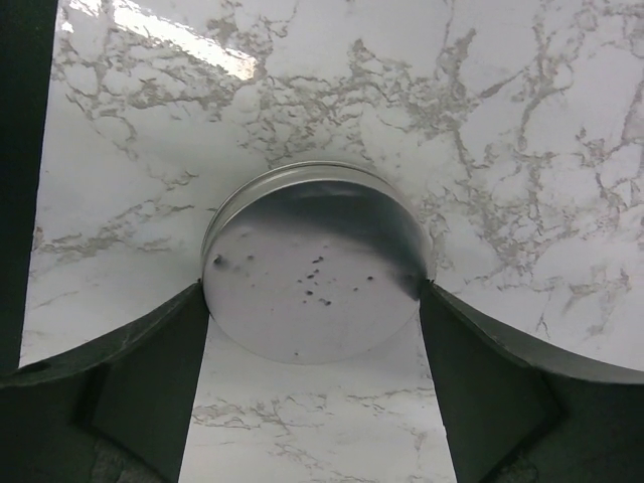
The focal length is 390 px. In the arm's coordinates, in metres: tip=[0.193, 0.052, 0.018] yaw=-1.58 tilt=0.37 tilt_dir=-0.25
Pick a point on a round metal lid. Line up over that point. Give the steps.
Round metal lid: at (316, 251)
Going straight down, the gripper lands at: (315, 297)
Error right in the picture ≈ 0.000 m
Error up in the picture ≈ 0.023 m
Picture right, in the arm's axes = (cos(yaw), sin(yaw)) = (cos(-1.58), sin(-1.58)) = (-0.009, -1.000)
Picture up, in the arm's axes = (-sin(yaw), cos(yaw)) = (1.000, -0.009)
Move = error right · picture right + error up · picture up = 0.000 · (-0.009, -1.000) + 0.023 · (1.000, -0.009) = (0.023, 0.000) m
Goal = tip + move = (0.193, 0.052) + (0.023, 0.000) = (0.216, 0.052) m
Distance to move = √(0.023² + 0.000²) = 0.023 m
Lined up before the move (within 0.02 m)? 0.023 ≥ 0.02, so no
